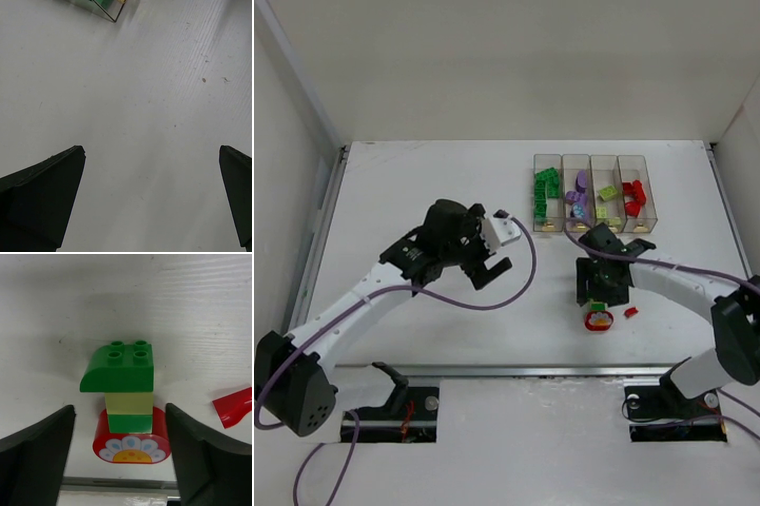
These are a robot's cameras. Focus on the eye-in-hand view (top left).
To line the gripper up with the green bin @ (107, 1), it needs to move 2.3 in left.
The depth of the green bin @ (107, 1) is 11.6 in.
